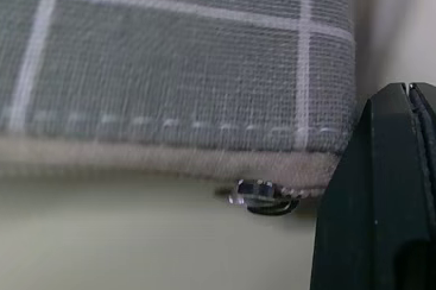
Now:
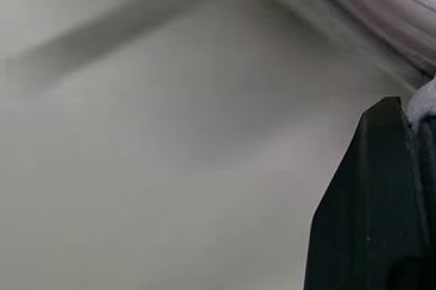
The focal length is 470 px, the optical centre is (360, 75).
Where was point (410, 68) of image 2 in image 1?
moved
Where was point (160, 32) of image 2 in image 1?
out of view
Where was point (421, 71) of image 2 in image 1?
moved
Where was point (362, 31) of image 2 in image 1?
moved
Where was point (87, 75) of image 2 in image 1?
out of view
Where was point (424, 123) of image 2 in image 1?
on the gripper
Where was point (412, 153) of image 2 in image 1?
on the gripper
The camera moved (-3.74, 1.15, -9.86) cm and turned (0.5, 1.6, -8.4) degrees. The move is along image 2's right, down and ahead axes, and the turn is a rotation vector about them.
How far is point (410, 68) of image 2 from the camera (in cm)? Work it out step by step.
In image 1: it moved, so can't triangulate
Depth by eye ≈ 9.2 cm
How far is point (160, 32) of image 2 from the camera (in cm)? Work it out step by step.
In image 1: out of view, so can't triangulate
Depth by eye ≈ 16.5 cm
